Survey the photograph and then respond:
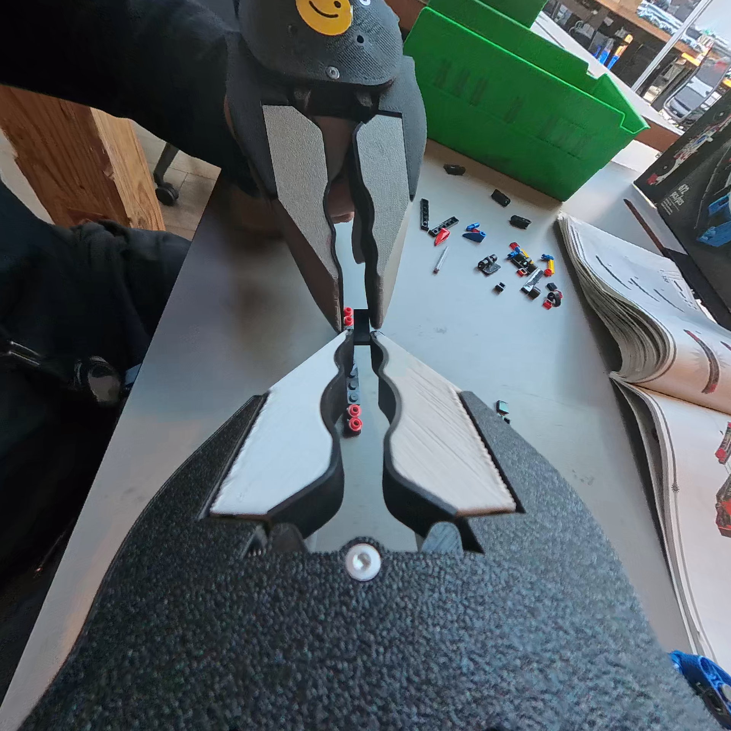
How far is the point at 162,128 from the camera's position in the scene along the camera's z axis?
22.9cm

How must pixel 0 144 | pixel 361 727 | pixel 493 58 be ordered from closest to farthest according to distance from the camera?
pixel 361 727
pixel 493 58
pixel 0 144

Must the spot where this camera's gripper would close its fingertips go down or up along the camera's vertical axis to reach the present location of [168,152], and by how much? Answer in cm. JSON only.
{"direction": "up", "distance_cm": 72.4}

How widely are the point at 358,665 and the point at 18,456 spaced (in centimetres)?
19.0

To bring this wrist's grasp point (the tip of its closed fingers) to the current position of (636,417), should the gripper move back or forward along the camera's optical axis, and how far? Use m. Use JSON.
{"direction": "forward", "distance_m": 0.086}

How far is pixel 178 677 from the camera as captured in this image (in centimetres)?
4.0

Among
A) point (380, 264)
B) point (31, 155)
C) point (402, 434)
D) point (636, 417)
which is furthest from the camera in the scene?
point (31, 155)

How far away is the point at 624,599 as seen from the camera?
0.051m

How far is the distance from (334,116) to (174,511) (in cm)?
18.4

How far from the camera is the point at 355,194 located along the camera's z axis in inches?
6.10

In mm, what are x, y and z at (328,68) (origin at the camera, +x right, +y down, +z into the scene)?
(-17, -133, 138)

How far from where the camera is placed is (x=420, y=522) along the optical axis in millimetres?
71

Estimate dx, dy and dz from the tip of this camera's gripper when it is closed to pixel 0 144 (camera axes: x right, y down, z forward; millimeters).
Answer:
(-1229, -730, 882)

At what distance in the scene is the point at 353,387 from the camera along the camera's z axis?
0.183m

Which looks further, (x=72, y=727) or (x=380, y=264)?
(x=380, y=264)

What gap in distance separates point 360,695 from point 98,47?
0.348 meters

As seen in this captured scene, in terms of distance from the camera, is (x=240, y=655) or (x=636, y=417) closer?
(x=240, y=655)

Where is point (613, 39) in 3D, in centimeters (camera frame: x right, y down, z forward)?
(185.3, -242.9, 228.7)

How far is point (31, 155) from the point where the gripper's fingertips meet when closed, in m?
0.957

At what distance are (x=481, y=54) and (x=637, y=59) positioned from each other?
3250mm

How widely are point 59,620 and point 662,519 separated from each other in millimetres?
322

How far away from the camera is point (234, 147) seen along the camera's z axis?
22.1cm

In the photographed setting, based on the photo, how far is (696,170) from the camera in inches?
19.19

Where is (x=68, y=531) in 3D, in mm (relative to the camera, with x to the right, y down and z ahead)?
(-178, 99, 184)

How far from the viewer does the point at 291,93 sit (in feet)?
0.462

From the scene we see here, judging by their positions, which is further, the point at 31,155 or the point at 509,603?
the point at 31,155

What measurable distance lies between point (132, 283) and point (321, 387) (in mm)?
290
